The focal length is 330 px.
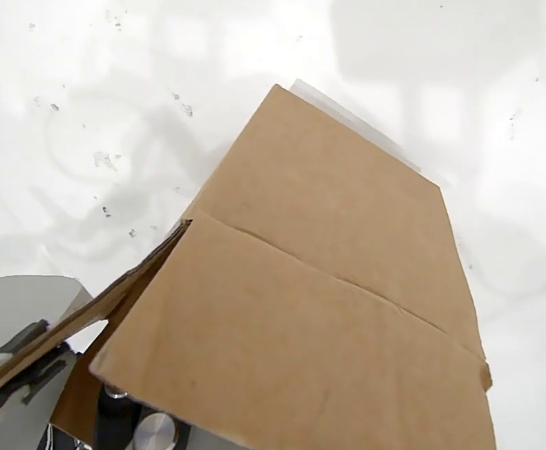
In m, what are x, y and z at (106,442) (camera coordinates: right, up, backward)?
(-0.033, -0.043, -0.066)

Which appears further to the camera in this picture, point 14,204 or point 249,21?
point 14,204

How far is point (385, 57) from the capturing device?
13.2 cm

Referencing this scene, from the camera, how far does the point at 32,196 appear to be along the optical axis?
221mm

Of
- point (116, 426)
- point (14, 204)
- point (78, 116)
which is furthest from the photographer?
point (14, 204)

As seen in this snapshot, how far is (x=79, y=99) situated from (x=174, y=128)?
0.184 feet

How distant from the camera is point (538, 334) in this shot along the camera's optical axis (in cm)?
16.7

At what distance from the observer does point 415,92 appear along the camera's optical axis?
0.134m

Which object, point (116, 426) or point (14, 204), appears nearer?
point (116, 426)

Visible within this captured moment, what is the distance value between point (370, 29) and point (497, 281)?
135mm

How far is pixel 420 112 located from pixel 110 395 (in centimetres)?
14.3

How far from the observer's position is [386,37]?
0.128m

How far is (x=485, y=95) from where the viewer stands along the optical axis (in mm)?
127

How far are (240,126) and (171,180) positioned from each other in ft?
0.173

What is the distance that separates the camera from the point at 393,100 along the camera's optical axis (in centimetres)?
13.8

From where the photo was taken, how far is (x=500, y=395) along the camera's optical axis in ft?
0.625

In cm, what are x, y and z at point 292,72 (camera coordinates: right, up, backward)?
(0.7, 6.6, -14.5)

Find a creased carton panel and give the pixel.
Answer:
(320, 299)
